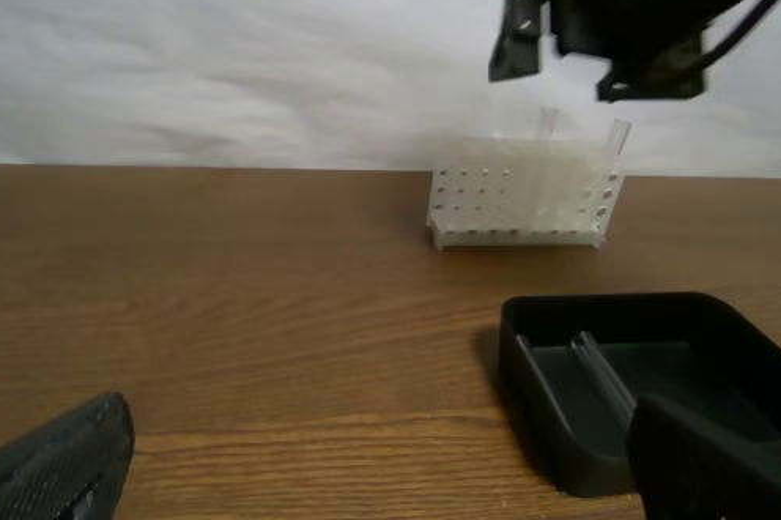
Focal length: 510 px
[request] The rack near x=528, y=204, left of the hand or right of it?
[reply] Right.
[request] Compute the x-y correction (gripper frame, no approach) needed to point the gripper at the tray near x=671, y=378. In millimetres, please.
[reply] 205 millimetres right; 178 millimetres down.
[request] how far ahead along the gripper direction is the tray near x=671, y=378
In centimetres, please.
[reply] Around 21.6 centimetres.
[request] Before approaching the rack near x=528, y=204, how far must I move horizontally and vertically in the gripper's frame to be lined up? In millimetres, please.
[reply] 134 millimetres right; 114 millimetres down.
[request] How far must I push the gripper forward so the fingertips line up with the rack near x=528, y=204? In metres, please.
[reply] Around 0.387 metres.
